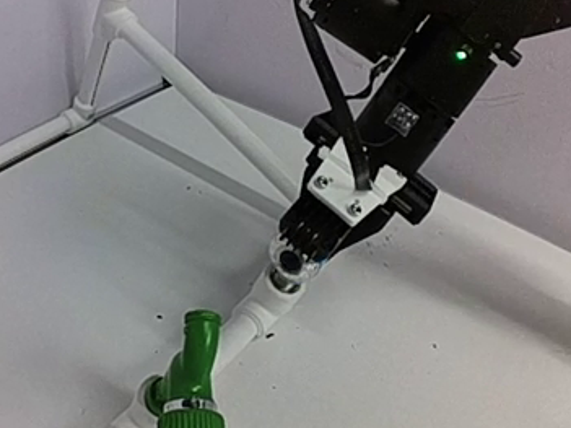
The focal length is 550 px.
Compute the depth difference, the spot at 25,283 minus the spot at 300,233. Reply in plain English.
The spot at 25,283 is farther by 16.9 cm.
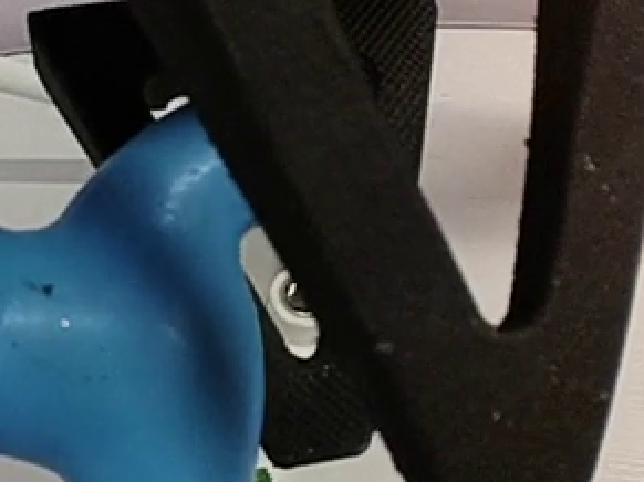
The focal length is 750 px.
Compute the depth difference, the spot at 490,116 minus the spot at 563,149. Reply in plain English.
The spot at 490,116 is farther by 48.5 cm.
